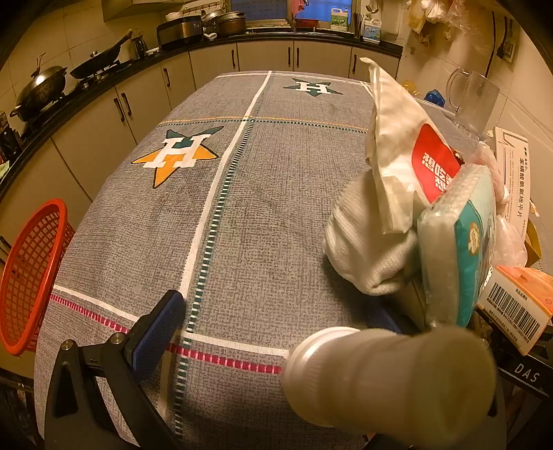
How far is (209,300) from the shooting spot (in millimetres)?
111

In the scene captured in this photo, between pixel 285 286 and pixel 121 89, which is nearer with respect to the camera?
pixel 285 286

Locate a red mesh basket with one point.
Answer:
[31,277]

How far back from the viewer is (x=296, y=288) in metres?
0.116

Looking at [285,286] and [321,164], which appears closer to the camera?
[285,286]

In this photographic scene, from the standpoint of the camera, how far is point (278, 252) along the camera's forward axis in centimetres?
12.9

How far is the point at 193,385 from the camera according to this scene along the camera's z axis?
0.082 meters

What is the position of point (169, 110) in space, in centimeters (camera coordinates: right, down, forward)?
(-64.6, -73.0, 103.8)

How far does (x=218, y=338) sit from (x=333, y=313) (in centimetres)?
6.3

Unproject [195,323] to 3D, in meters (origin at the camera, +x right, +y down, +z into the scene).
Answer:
(-0.044, 0.051, 0.103)

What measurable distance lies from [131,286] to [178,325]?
0.048m

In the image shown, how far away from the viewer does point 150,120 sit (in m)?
0.898

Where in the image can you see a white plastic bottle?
(390,377)

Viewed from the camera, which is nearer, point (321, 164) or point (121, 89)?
point (321, 164)

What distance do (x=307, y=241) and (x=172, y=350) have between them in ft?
0.343

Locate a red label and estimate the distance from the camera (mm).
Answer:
(432, 161), 74 mm

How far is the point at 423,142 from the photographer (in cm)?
7.1

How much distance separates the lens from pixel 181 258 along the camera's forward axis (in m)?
0.126

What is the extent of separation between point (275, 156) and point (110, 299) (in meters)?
0.177

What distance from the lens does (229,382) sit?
0.085m

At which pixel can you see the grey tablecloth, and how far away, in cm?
[262,193], 15.8 cm
